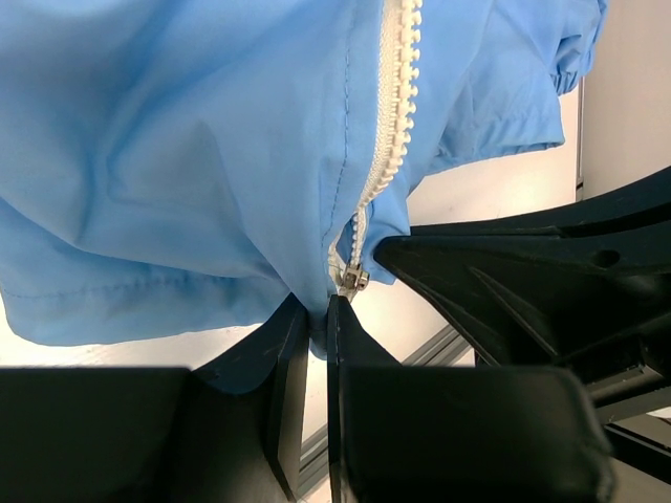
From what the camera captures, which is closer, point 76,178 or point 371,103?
point 371,103

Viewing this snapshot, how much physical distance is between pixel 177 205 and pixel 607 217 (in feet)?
0.509

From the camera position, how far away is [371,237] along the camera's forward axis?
169 mm

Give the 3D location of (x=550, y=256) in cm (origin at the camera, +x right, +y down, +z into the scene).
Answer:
(7.4, 0.0, 14.0)

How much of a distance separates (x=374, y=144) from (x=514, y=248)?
6.4 cm

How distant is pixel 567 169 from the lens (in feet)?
1.840

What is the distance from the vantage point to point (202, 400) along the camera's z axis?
0.113ft

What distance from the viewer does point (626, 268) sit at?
0.409ft

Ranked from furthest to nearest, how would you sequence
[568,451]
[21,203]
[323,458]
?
[323,458], [21,203], [568,451]

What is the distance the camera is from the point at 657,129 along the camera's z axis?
1.860 feet

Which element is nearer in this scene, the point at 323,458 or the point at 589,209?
the point at 589,209

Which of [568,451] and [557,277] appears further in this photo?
[557,277]

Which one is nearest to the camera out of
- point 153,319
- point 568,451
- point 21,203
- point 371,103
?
point 568,451

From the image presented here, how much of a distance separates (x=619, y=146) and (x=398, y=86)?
2.107 feet

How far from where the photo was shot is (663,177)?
146mm

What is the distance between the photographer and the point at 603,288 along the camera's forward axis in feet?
0.461

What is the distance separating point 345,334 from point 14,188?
12.9 cm

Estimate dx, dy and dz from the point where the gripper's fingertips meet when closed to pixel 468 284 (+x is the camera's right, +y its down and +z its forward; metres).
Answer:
(0.059, -0.005, 0.014)

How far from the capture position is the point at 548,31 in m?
0.354

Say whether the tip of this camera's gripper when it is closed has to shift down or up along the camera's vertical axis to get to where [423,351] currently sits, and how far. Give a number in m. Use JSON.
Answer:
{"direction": "down", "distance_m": 0.077}

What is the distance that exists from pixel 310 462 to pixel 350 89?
296 mm

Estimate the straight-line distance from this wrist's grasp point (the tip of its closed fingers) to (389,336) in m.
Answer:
0.228

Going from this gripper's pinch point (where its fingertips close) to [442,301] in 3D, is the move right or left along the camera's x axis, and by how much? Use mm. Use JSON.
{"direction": "right", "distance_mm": 51}

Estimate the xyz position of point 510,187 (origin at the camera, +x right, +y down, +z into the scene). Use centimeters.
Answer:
(19.6, -7.7, 46.1)

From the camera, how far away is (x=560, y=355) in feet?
0.510

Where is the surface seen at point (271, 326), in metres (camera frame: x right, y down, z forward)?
(-0.017, 0.019, 0.108)

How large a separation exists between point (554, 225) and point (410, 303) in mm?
234
